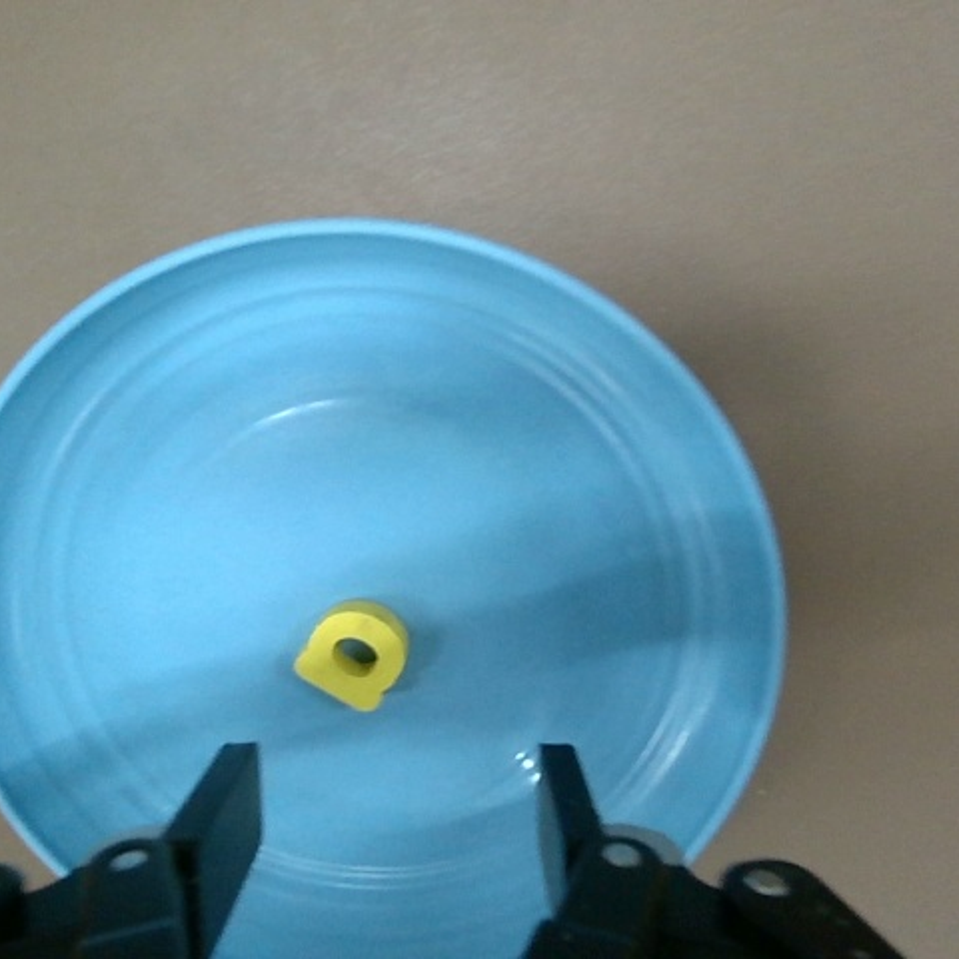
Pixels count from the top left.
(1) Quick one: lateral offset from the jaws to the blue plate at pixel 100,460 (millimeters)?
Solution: left 71mm
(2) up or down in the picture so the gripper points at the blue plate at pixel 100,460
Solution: up
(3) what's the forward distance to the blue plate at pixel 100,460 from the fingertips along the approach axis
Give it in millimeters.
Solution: 22mm
